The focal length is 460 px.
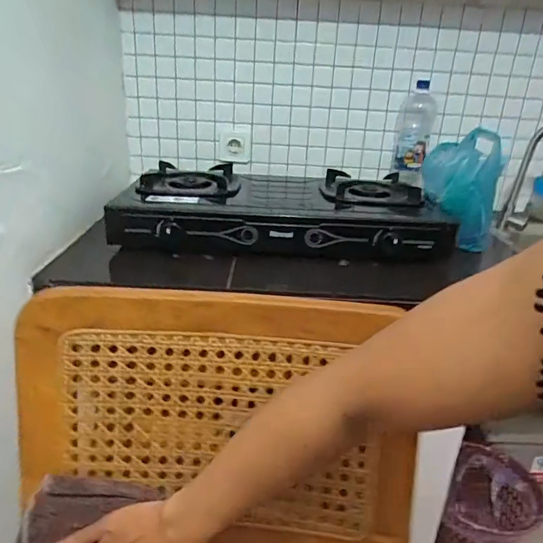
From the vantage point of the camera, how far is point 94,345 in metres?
0.42

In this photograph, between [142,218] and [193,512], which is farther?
[142,218]

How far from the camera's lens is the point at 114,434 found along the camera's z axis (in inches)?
17.04

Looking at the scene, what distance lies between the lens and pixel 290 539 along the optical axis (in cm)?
45.4

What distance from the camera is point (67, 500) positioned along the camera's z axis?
0.42 metres

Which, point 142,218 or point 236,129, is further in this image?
point 236,129

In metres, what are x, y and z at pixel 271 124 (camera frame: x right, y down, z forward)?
(-0.001, -0.406, 1.259)

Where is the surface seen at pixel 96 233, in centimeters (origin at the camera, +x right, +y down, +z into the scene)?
(-33.4, -7.2, 87.3)

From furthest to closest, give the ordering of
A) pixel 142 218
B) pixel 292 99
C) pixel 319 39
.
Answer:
pixel 292 99 > pixel 319 39 > pixel 142 218

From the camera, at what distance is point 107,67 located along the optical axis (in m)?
1.22

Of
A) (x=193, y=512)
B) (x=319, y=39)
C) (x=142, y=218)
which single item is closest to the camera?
(x=193, y=512)

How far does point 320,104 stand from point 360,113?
0.11 m

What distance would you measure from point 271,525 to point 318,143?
99.2 cm

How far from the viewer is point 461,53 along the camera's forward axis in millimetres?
1076

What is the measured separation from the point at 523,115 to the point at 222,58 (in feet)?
2.55

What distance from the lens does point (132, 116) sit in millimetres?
1272

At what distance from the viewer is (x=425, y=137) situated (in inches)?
44.41

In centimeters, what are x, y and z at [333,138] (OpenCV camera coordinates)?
(16.7, -35.7, 122.2)

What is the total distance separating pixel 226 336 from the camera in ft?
1.40

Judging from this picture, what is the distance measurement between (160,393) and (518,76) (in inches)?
44.21

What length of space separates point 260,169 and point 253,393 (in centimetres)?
95.9

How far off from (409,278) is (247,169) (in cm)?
59.6

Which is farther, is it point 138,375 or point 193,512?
point 138,375
